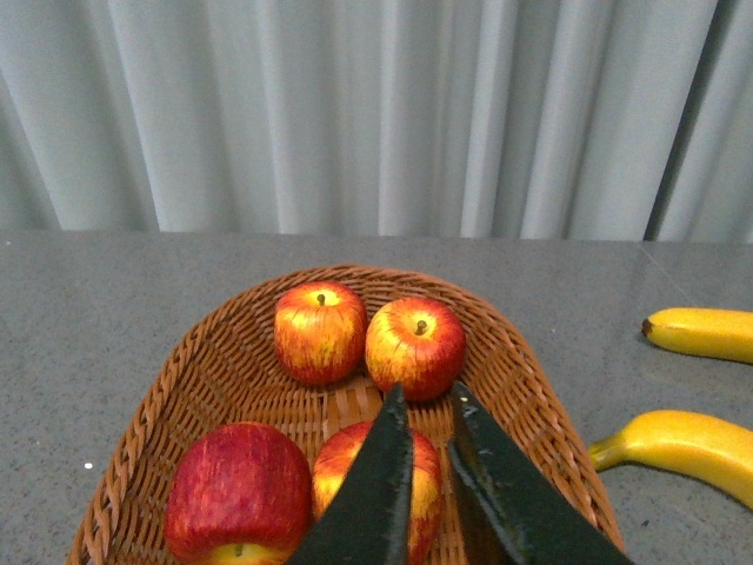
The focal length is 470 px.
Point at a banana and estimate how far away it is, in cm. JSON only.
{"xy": [707, 332], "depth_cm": 39.8}
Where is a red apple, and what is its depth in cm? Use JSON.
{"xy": [320, 317], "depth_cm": 32.9}
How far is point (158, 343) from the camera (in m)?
0.430
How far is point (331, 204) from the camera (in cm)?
64.4
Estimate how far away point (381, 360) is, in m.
0.317
